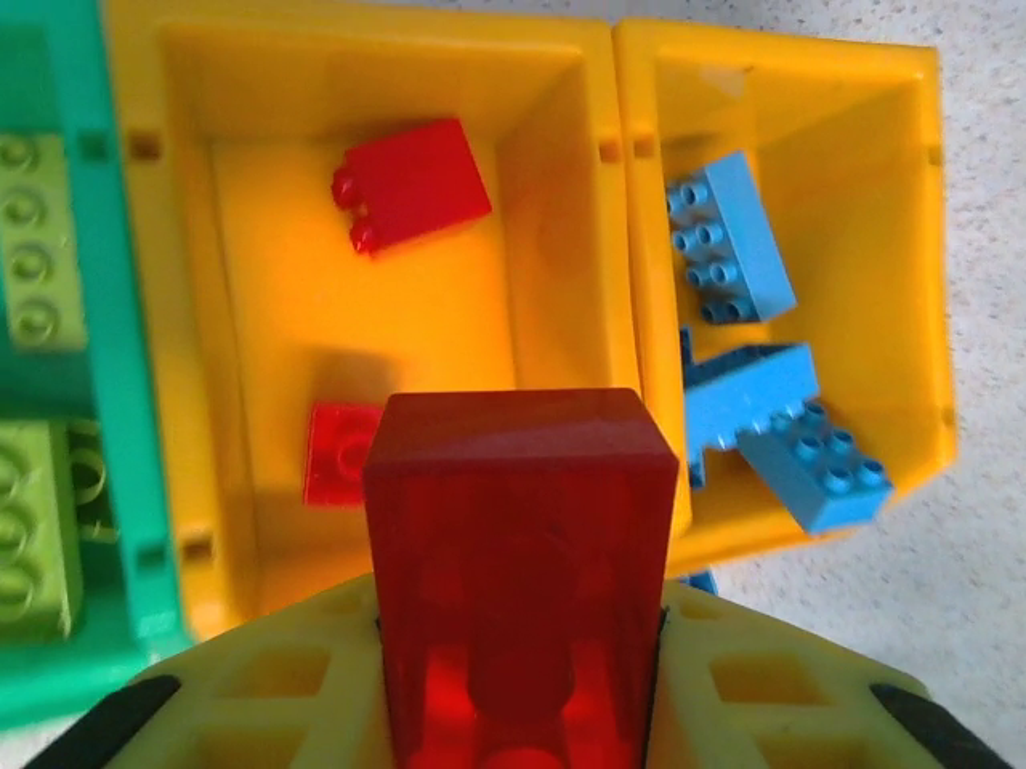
Query: When you look at this photo, can you tell me which of the two, the lime green brick at <37, 231> or the blue lego at <725, 241>, is positioned farther away from the camera that took it?
Result: The blue lego
Query: Give me the longest visible dimension of the blue lego at <725, 241>.
Result: Approx. 60 millimetres
Query: Work out how far the blue lego at <725, 241> is from the lime green brick at <37, 231>.
Result: Approx. 227 millimetres
Query: Tell me how wide the blue lego at <725, 241> is.
Result: Approx. 33 millimetres
